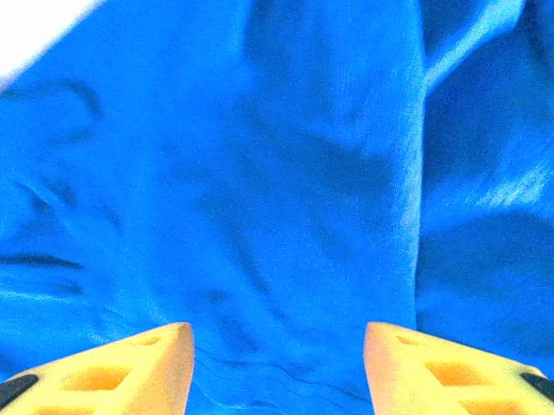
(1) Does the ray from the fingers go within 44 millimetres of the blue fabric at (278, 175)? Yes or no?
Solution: Yes.
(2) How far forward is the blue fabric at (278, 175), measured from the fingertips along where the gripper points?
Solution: 0.075 metres.
